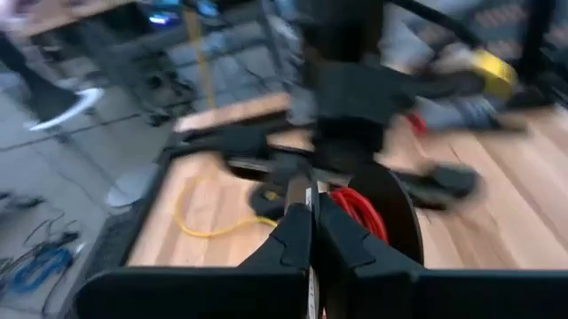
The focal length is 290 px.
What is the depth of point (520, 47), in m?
0.498
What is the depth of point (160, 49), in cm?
215.4
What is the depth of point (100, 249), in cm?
75.6
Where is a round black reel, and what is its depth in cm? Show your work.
Position in the image: (396, 199)
Endpoints: (362, 167), (422, 254)
Apparent size = √((422 - 362)² + (254 - 167)²) = 106 px
Physical size ≈ 4.7 cm
Depth = focal length × physical size / apparent size = 290 × 4.7 / 106 = 12.9 cm
